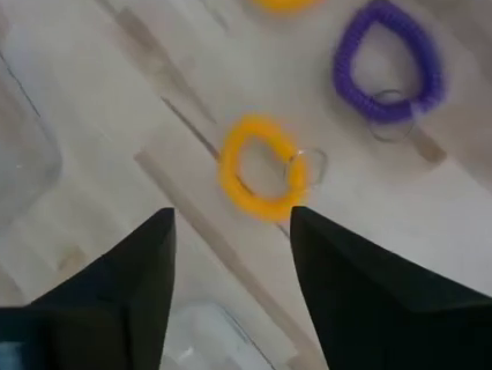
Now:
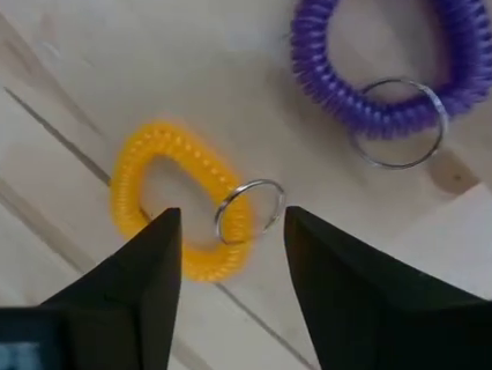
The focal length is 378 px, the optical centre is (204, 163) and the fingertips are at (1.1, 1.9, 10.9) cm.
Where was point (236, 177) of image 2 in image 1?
[296, 146]
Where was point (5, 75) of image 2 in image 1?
[161, 88]
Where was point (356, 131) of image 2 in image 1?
[370, 119]
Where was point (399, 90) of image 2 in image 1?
[394, 97]
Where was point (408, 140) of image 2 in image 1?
[399, 125]
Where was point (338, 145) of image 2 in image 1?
[360, 129]
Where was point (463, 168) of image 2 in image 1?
[434, 144]
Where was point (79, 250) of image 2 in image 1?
[191, 204]
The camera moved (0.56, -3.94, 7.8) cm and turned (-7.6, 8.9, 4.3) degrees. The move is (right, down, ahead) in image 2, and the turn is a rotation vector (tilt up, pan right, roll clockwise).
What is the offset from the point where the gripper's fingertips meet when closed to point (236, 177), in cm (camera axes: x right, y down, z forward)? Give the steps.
Match in image 1: (296, 146)
Lens distortion: small
Corrected for the turn = (296, 146) rotated by (7.6, -8.9, -4.3) degrees = (233, 92)
Shift in y = 92 − 177 = -85 px
Pixels from centre = 92 − 163 = -71 px
Depth = (focal length × move down − pixels from centre × move ahead) ÷ shift = (378 × (-3.94) − (-71) × 7.8) ÷ (-85) = (-1489.32 − (-553.8)) ÷ (-85) = -935.52 ÷ (-85) = 11.0 cm
Right of the camera = (x − centre x) × depth ÷ focal length = (236 − 204) × 11.0 ÷ 378 = 0.9 cm
Down from the camera = (y − centre y) × depth ÷ focal length = (177 − 163) × 11.0 ÷ 378 = 0.4 cm
From the fingertips = (right, down, depth) − fingertips = (0.9, 0.4, 11.0) − (1.1, 1.9, 10.9) = (-0.2, -1.5, 0.1) cm
Between the fingers? maybe
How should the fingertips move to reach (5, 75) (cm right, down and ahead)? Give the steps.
Match in image 1: (161, 88)
Lens distortion: small
Corrected for the turn = (161, 88) rotated by (7.6, -8.9, -4.3) degrees = (89, 37)
Shift in x = 89 − 5 = 84 px
Pixels from centre = 89 − 204 = -115 px
Depth = (focal length × move right − pixels from centre × move ahead) ÷ shift = (378 × 0.56 − (-115) × 7.8) ÷ 84 = (211.68 − (-897)) ÷ 84 = 1108.68 ÷ 84 = 13.2 cm
Right of the camera ≈ -7.1 cm
Down from the camera ≈ -3.1 cm
From the fingertips = (right, down, depth) − fingertips = (-7.1, -3.1, 13.2) − (1.1, 1.9, 10.9) = (-8.2, -5.0, 2.3) cm
Between the fingers? no
